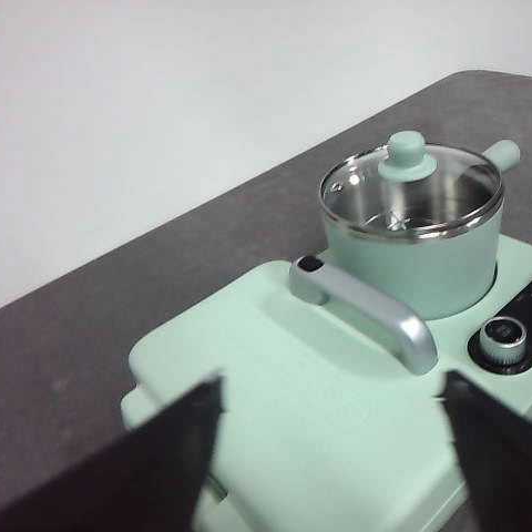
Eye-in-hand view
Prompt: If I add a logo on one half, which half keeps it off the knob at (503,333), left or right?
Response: Left.

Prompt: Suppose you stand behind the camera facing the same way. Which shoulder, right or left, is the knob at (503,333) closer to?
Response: Right.

